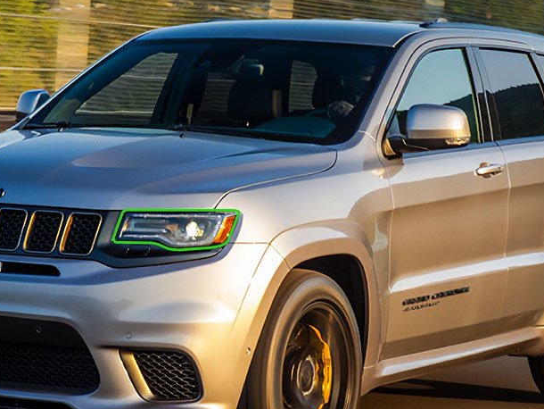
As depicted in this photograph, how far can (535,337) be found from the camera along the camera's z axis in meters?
7.83

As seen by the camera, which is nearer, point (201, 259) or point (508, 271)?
point (201, 259)

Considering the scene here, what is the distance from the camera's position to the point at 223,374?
5.79 metres

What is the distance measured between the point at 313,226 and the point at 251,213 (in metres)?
0.36

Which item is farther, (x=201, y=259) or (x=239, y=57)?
(x=239, y=57)

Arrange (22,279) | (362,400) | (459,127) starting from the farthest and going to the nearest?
(362,400)
(459,127)
(22,279)

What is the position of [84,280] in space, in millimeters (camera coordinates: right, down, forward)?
(-627, 255, 5692)

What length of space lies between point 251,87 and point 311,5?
1174 centimetres

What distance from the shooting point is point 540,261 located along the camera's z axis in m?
7.75

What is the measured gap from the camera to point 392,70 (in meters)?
7.07

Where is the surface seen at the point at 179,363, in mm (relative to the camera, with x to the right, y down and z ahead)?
(-313, 540, 5782)

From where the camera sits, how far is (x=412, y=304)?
6.85 metres

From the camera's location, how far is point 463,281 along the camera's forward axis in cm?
715

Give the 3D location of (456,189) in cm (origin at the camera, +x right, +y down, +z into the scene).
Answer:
(76, -6, 709)

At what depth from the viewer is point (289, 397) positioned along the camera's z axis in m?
6.19

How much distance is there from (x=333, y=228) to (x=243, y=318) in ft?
2.13

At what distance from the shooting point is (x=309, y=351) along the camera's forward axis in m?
6.29

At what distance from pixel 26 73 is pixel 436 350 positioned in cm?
912

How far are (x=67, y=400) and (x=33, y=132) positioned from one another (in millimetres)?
1532

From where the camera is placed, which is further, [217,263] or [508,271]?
[508,271]

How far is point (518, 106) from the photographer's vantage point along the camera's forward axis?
797cm

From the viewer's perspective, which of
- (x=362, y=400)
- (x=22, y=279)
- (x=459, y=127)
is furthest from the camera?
(x=362, y=400)

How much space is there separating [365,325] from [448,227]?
2.28 ft
